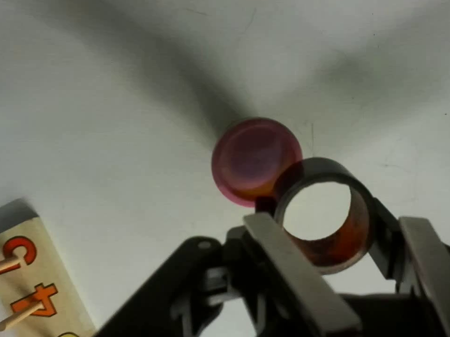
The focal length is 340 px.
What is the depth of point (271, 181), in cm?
19.7
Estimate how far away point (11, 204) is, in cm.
29.7
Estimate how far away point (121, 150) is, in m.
0.296
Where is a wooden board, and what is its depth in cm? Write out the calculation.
Position in the image: (35, 280)
Edge pixels: (4, 305), (67, 274)
Size in pixels = √((67 − 4)² + (305 − 274)²) = 70 px
Real size ≈ 5.6 cm
Distance from the camera = focal length × real size / size in pixels = 340 × 5.6 / 70 = 27.2 cm
